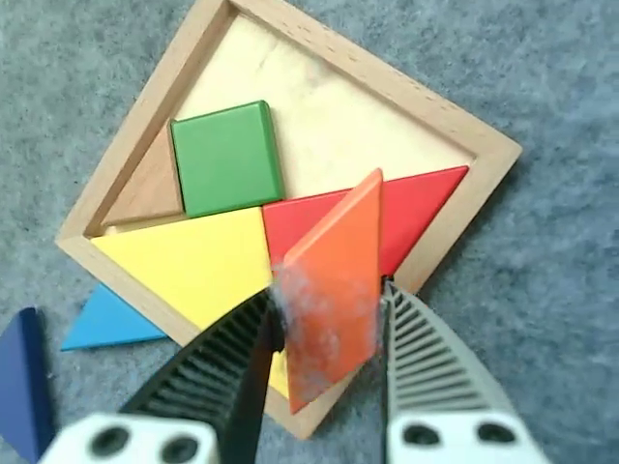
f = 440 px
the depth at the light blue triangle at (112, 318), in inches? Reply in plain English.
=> The light blue triangle at (112, 318) is at a depth of 6.4 in.
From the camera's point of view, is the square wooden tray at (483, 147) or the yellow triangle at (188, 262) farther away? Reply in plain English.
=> As for the yellow triangle at (188, 262) and the square wooden tray at (483, 147), the farther away is the yellow triangle.
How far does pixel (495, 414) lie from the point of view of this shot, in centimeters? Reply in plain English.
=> Pixel (495, 414) appears at a camera distance of 7.4 cm.
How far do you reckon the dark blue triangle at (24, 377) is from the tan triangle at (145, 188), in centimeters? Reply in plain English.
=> The dark blue triangle at (24, 377) and the tan triangle at (145, 188) sit about 9.2 cm from each other.
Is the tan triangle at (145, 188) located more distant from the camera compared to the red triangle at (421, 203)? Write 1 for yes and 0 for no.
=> 1
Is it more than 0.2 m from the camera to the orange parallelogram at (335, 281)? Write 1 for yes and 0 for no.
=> 0
